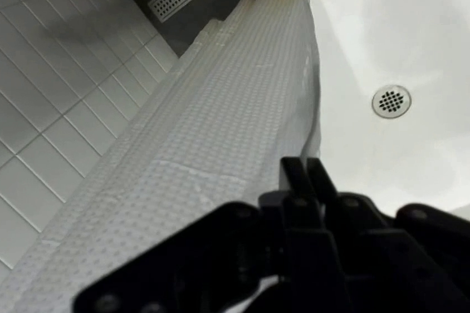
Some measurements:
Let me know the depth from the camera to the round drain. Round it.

1.3 meters from the camera.

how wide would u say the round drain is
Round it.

Maybe 0.1 meters.

